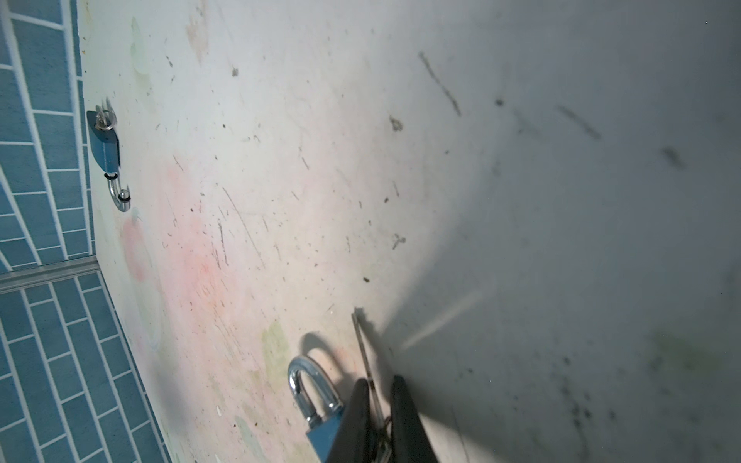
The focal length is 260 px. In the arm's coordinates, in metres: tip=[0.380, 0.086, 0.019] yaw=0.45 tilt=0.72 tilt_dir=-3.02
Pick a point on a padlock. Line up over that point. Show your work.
Padlock: at (322, 426)
Going straight down, the gripper lands at: (386, 379)
Gap right in the image ~ -0.022 m
Gap up in the image ~ -0.025 m
Image right, in the arm's axes = (cos(yaw), sin(yaw)) = (cos(0.45), sin(0.45)) = (0.900, 0.435)
Image up, in the arm's axes = (-sin(yaw), cos(yaw)) = (-0.435, 0.900)
Move = gap right * image right + gap up * image up = -0.022 * (0.900, 0.435) + (-0.025) * (-0.435, 0.900) = (-0.009, -0.032) m
New position = tip + move = (0.380, 0.086) + (-0.009, -0.032) = (0.371, 0.054) m
Length of the move = sqrt((-0.009)**2 + (-0.032)**2) = 0.033 m
Lined up before moving (within 0.02 m)? 0.033 >= 0.02, so no
